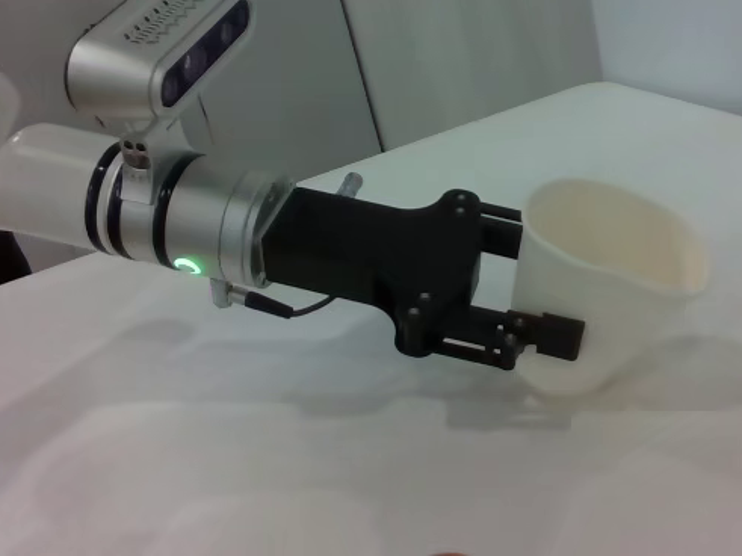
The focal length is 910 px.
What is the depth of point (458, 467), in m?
0.411
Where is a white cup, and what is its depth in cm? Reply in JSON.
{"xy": [571, 272], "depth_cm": 38.7}
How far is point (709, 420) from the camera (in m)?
0.408
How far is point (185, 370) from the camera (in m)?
0.539
